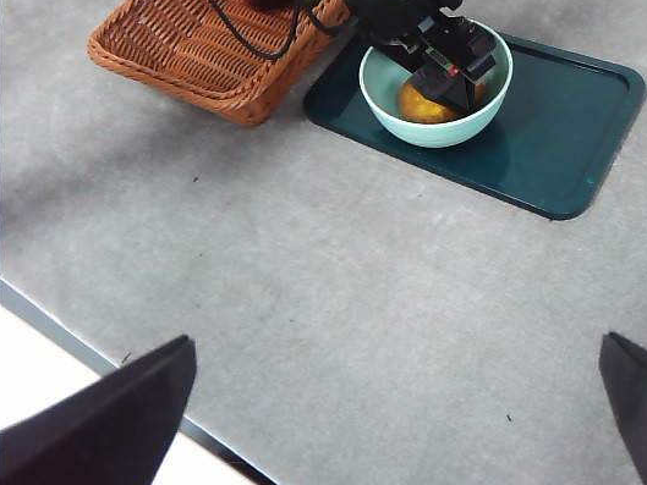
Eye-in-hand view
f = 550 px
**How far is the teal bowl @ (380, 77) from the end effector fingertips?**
36.5 centimetres.

